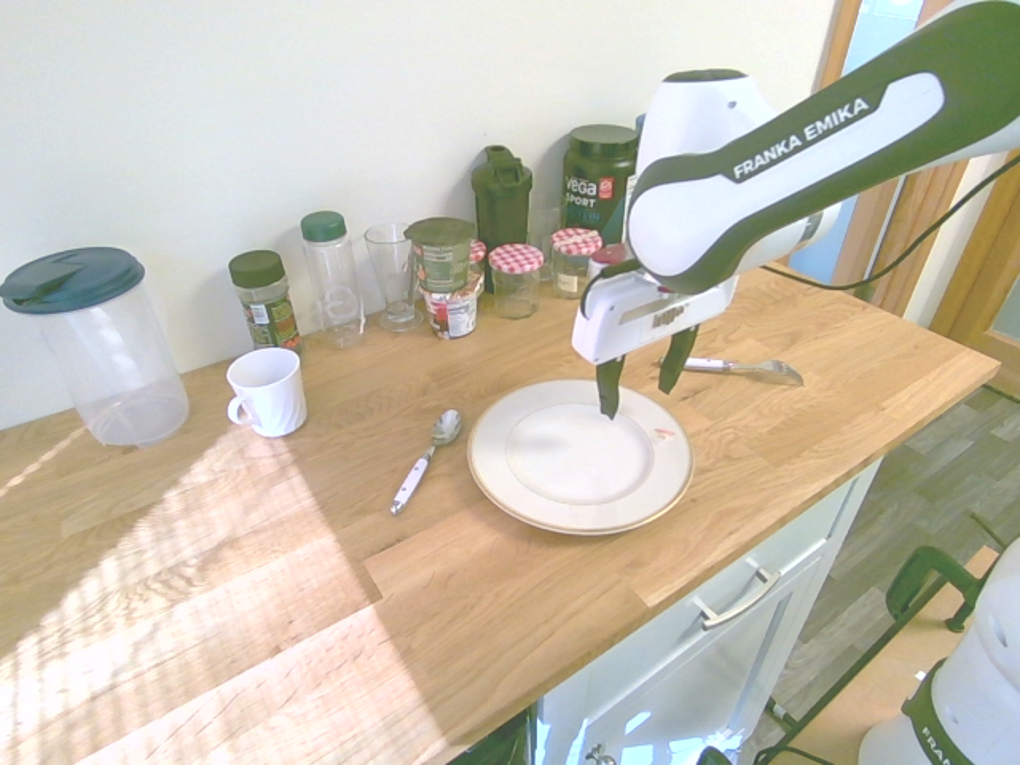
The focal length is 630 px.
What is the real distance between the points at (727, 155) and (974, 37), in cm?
13.2
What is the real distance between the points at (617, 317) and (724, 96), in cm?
20.4
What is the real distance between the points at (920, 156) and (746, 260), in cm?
12.7
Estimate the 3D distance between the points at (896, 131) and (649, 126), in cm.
23.3
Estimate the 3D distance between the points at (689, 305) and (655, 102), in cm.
21.0
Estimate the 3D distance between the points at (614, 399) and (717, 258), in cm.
27.5
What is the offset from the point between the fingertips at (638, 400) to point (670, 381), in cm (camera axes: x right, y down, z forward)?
3.8, -2.2, 0.2
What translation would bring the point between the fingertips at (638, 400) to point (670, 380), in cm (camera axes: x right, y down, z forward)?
3.7, -2.4, 0.2
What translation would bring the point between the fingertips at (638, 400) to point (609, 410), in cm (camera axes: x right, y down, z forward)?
-3.8, 1.0, -3.2
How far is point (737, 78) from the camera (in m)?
0.493
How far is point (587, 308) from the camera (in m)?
0.586
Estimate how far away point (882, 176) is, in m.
0.342
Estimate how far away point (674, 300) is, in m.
0.635
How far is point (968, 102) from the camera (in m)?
0.303
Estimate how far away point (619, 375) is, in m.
0.660
